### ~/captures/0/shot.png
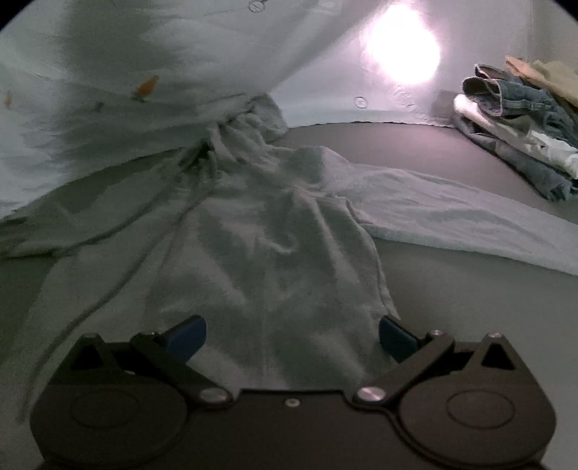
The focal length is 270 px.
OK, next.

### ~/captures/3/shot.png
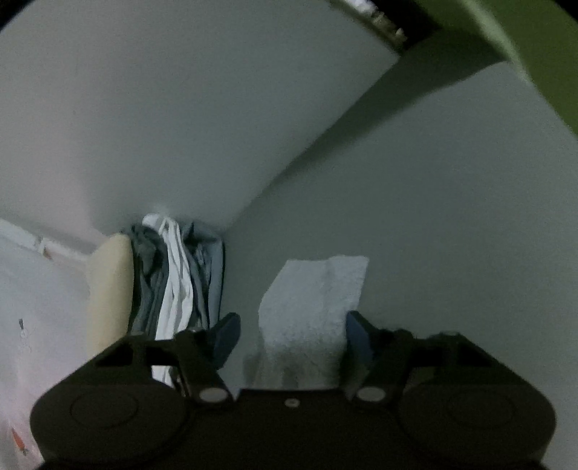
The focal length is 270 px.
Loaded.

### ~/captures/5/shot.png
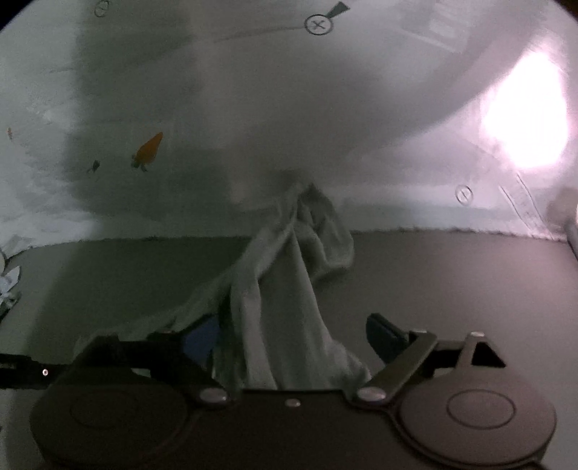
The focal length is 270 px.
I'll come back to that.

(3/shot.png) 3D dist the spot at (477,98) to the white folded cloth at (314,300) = 7.1 in
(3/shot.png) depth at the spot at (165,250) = 14.7 in
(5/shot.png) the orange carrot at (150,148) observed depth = 11.0 in
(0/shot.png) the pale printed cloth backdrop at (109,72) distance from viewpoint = 14.3 in
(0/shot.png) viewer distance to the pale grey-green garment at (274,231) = 9.8 in
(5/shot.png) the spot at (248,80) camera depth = 9.0 in
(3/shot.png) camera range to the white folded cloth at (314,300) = 7.8 in
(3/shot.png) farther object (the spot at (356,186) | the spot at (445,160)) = the spot at (356,186)
